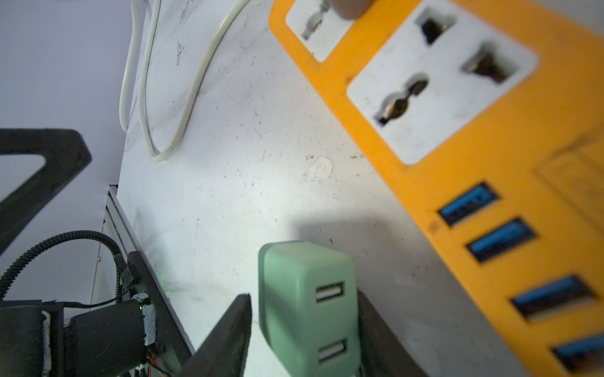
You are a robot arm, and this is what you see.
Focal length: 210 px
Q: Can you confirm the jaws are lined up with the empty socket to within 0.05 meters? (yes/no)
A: No.
